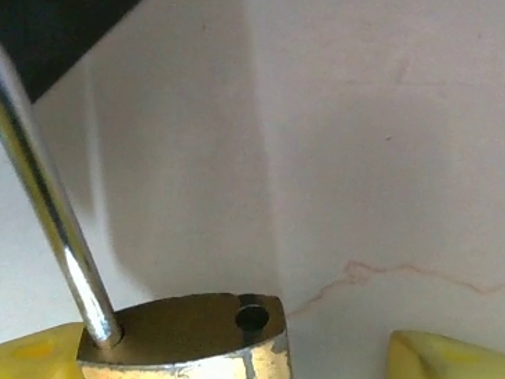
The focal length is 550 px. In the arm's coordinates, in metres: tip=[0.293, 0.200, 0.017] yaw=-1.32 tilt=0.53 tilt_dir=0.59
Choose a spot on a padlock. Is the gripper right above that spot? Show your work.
Padlock: at (189, 374)
Where the gripper would land: (248, 350)
Error right in the image ≈ -0.004 m
Error up in the image ≈ 0.003 m
Image right, in the arm's axes = (cos(yaw), sin(yaw)) = (cos(-1.32), sin(-1.32)) = (0.248, -0.969)
Image up, in the arm's axes = (-sin(yaw), cos(yaw)) = (0.969, 0.248)
Move = error right × image right + error up × image up = -0.004 × (0.248, -0.969) + 0.003 × (0.969, 0.248) = (0.002, 0.005) m
New position = tip + move = (0.293, 0.200) + (0.002, 0.005) = (0.295, 0.205) m
Distance to move = √(0.002² + 0.005²) = 0.005 m
Lined up (within 0.02 m)? 0.005 < 0.02, so yes
